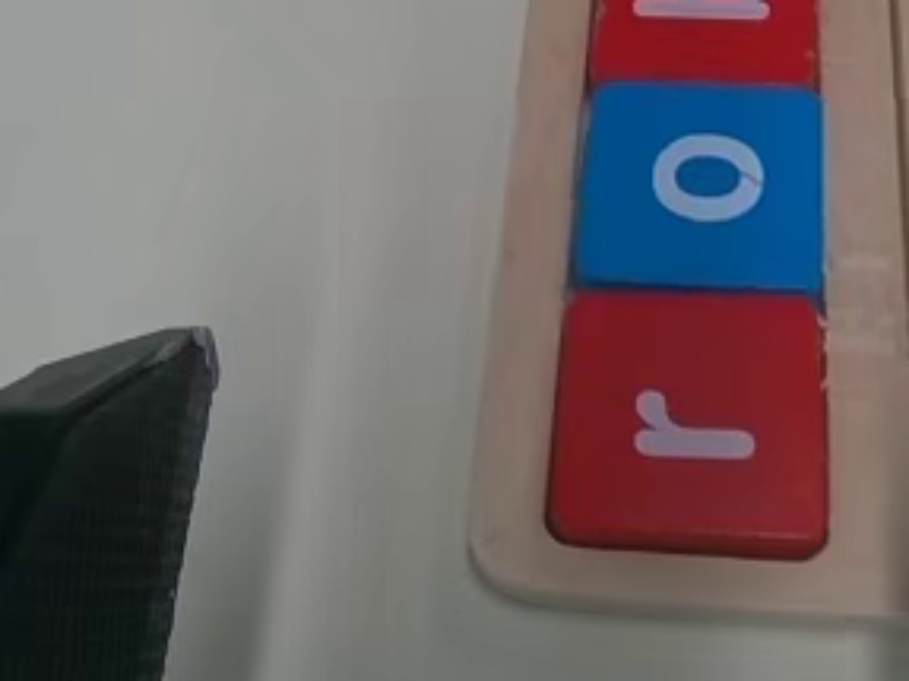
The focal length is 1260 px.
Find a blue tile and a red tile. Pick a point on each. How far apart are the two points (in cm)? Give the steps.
Blue tile: at (701, 194), depth ≈ 16.0 cm
Red tile: at (685, 391), depth ≈ 14.7 cm
Offset in the image plane ≈ 2.4 cm
Depth offset = 16.0 - 14.7 = 1.3 cm
Straight-line distance = √(offset in the image plane² + depth offset²) = √(2.4² + 1.3²) = 2.7 cm
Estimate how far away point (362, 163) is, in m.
0.18
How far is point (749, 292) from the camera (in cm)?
15.2
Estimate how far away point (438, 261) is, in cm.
17.0
